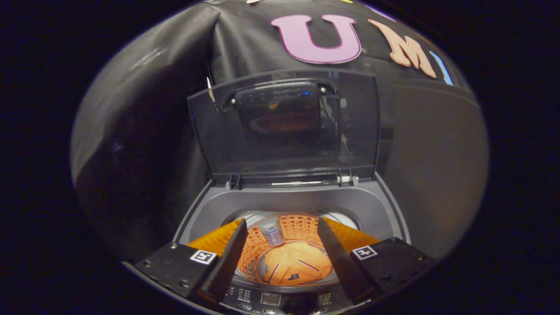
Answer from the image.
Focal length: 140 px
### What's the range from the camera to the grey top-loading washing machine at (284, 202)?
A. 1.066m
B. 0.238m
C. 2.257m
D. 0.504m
B.

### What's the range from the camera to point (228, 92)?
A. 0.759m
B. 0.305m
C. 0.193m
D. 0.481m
C.

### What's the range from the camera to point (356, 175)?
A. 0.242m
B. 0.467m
A.

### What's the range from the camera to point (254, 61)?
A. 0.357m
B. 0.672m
A.

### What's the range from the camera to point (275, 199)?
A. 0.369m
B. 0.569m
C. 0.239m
C.

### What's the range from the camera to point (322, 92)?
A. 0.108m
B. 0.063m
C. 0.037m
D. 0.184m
D.

